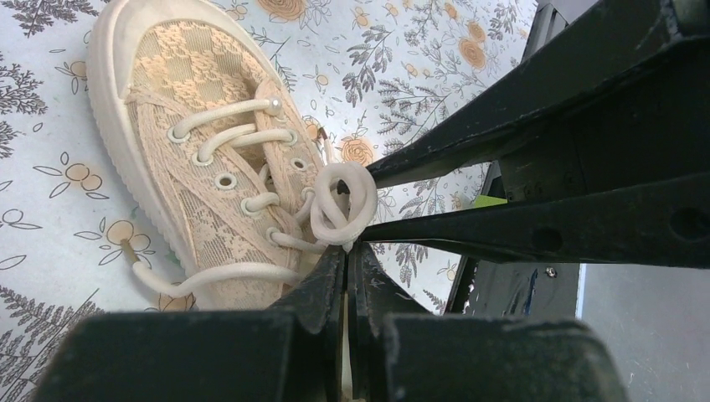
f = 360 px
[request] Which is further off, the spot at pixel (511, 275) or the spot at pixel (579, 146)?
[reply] The spot at pixel (511, 275)
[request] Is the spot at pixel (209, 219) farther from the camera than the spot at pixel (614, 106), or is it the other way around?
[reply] The spot at pixel (209, 219)
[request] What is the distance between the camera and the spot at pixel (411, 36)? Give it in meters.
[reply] 0.352 meters
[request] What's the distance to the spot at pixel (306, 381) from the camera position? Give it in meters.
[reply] 0.047 meters
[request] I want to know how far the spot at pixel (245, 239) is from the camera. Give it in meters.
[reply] 0.139 meters
